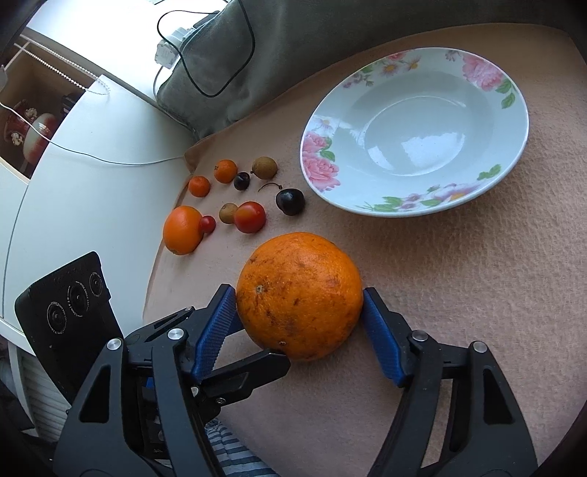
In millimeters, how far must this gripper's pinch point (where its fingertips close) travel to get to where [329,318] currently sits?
37

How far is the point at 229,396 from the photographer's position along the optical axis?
0.268 ft

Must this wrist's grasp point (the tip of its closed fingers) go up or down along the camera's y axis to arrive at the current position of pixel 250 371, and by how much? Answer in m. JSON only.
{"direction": "down", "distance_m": 0.029}

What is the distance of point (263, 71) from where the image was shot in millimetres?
273

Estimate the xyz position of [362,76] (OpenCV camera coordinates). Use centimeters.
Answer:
(6.6, -15.2, 17.6)

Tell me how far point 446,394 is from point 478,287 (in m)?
0.055

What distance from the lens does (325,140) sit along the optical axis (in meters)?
0.180

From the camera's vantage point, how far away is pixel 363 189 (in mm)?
137

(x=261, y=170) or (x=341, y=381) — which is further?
(x=261, y=170)

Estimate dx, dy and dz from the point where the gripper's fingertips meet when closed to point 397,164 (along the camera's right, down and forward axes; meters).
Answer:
(0.071, -0.085, 0.015)

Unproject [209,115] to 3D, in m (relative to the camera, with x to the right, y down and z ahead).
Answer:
(-0.187, -0.255, 0.421)

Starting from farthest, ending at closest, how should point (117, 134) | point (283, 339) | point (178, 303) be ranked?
point (117, 134), point (178, 303), point (283, 339)

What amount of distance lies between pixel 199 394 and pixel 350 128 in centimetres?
21.6

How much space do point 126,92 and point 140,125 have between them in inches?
4.19

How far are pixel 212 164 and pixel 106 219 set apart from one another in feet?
0.862

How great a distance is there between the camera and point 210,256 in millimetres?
273

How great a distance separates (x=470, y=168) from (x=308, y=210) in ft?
0.428

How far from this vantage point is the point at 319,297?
0.096 meters

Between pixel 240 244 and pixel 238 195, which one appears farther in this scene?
pixel 238 195

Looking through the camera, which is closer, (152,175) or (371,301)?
(371,301)

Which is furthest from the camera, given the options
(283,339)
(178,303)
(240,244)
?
(178,303)

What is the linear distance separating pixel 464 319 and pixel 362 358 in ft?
0.192

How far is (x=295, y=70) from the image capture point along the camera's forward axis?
26.2 cm

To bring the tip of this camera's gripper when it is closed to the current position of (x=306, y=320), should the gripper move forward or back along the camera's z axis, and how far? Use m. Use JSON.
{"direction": "back", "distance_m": 0.035}

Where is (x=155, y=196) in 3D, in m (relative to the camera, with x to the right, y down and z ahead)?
(-0.318, -0.080, 0.441)

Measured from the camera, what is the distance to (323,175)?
0.516 feet

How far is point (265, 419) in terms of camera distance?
12.2 cm
